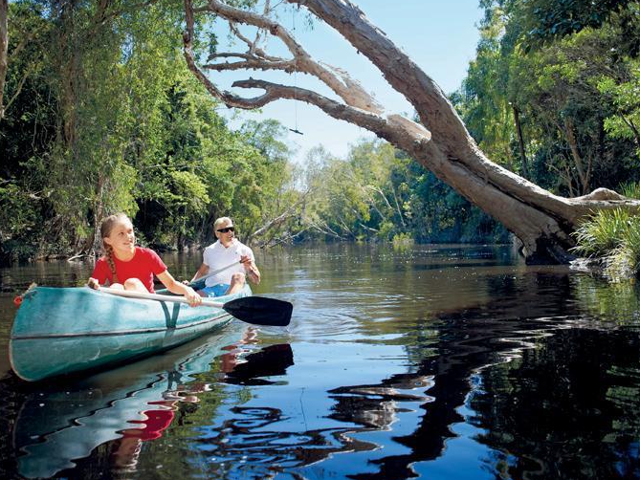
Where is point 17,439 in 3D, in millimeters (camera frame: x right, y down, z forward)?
(-1559, 1029, 3249)

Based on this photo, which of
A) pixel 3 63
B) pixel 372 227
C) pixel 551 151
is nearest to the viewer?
pixel 3 63

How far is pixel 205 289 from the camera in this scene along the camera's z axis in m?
8.21

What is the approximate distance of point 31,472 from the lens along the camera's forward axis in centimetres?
276

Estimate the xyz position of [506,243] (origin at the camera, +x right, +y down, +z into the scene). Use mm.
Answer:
(11306, 205, 38764)

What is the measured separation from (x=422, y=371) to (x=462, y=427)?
1395 mm

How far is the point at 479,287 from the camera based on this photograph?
36.4ft

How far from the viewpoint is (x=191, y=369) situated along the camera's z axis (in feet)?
16.6

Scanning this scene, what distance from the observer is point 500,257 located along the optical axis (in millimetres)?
21403

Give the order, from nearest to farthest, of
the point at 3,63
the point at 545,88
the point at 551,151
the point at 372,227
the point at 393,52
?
the point at 393,52, the point at 3,63, the point at 545,88, the point at 551,151, the point at 372,227

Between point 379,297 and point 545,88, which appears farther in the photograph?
point 545,88

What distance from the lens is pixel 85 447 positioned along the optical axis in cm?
310

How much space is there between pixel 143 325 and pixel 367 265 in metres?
15.3

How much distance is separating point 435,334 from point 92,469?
4158 mm

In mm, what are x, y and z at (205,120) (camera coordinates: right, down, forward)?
(-7077, -7338, 39099)

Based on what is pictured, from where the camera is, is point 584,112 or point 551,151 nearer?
point 584,112

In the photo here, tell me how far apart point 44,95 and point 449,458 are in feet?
81.5

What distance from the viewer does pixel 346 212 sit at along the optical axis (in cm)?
7777

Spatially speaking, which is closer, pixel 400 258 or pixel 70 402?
pixel 70 402

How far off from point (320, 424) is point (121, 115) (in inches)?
786

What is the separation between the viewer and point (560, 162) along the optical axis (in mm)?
29618

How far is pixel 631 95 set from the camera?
14094 millimetres

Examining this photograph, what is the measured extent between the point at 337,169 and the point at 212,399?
69.3 metres
